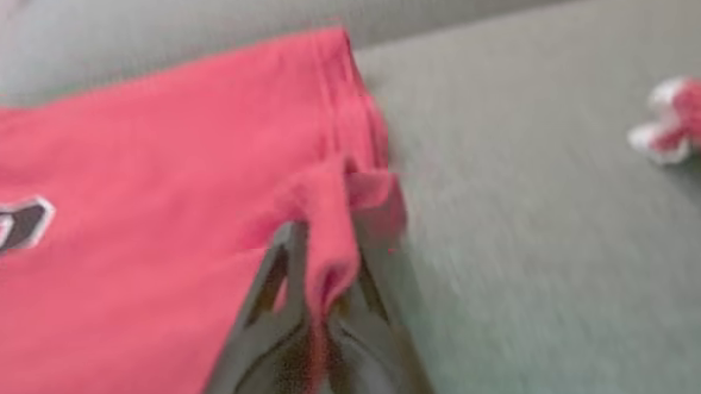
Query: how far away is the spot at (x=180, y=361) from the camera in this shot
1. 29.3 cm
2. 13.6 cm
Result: 2
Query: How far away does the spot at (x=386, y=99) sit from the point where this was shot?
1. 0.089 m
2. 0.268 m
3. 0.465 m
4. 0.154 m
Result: 2
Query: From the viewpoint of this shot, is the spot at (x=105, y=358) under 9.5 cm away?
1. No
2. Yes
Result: 1
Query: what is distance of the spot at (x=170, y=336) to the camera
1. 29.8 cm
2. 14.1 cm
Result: 2
